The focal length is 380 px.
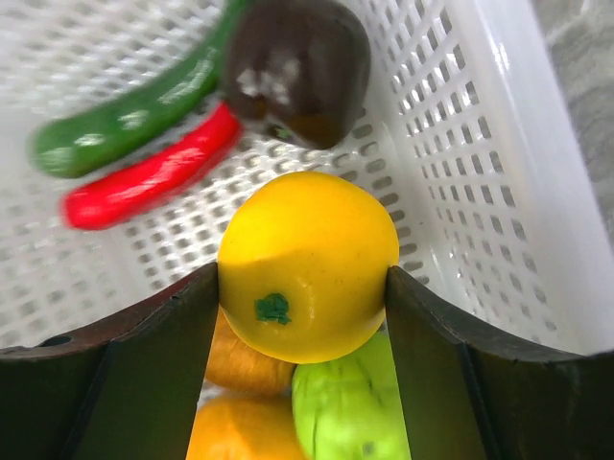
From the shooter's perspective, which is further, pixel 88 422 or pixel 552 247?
pixel 552 247

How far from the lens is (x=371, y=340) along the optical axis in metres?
0.180

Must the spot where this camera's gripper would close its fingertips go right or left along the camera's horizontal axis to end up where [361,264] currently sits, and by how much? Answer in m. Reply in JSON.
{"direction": "right", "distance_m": 0.021}

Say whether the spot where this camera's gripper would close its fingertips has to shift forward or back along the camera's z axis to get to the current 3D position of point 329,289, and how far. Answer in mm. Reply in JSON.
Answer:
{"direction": "back", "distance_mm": 23}

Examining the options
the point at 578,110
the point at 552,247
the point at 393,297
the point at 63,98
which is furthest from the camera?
the point at 63,98

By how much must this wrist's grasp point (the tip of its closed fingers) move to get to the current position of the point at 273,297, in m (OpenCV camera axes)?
(-0.008, 0.005, -0.022)

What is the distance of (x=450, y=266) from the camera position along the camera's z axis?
7.60 inches

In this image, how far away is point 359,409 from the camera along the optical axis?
0.156m

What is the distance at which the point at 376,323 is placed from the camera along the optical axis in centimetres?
14.1

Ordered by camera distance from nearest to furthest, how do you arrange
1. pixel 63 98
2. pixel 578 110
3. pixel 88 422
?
1. pixel 88 422
2. pixel 578 110
3. pixel 63 98

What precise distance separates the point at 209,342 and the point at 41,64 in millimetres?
153

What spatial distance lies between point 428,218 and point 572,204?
0.099m

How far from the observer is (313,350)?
133 mm

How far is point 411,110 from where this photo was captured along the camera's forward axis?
0.165m

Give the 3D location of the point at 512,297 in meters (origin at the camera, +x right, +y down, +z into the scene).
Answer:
(0.074, 0.026, 0.139)

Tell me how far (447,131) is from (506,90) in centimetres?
4.1

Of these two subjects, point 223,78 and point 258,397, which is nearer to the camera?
point 223,78

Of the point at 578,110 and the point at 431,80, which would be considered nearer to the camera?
the point at 431,80

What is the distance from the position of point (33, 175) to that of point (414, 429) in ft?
0.753

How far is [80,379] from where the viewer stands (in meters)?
0.062

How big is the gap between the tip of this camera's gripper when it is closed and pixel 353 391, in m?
0.058

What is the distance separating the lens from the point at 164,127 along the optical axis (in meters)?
0.194

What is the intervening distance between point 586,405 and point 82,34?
21.0 cm

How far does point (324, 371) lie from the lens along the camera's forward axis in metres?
0.173

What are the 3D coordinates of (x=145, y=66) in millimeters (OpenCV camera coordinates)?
(-88, -84, 195)

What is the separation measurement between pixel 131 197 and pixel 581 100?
8.98 inches

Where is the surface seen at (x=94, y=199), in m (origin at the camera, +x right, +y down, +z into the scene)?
(-0.118, -0.015, 0.201)
